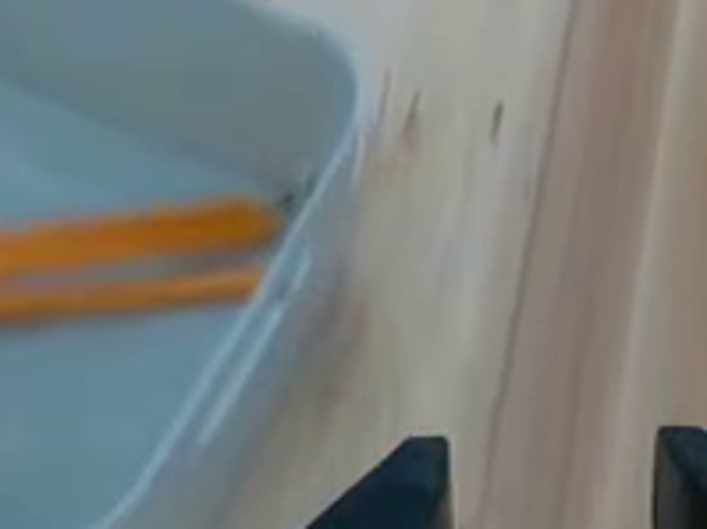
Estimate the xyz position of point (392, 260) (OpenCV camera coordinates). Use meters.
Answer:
(0.012, -0.001, 0.336)

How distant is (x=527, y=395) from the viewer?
0.315m

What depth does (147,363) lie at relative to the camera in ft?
1.054

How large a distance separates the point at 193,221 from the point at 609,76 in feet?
0.461

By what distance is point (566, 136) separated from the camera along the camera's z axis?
35.5 centimetres

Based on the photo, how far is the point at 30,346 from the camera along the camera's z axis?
1.063 feet

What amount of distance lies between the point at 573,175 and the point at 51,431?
167mm

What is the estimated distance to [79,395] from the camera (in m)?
0.317

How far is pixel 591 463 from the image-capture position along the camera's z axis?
0.306 meters

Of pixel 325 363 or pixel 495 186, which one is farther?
pixel 495 186

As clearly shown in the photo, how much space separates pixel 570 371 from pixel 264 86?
11.4 centimetres

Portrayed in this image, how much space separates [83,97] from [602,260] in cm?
16.1

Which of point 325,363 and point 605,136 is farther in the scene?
point 605,136

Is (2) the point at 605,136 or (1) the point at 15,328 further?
(2) the point at 605,136

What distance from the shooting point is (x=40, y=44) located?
0.337 metres

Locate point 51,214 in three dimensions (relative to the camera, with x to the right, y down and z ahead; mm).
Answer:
(-87, -14, 343)

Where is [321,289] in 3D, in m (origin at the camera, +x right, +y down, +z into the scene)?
(-0.008, 0.007, 0.308)

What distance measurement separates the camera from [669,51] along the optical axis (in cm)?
36.8

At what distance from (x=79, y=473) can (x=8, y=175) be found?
0.318 feet

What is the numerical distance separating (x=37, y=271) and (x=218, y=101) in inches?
2.59

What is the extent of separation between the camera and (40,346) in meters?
0.324
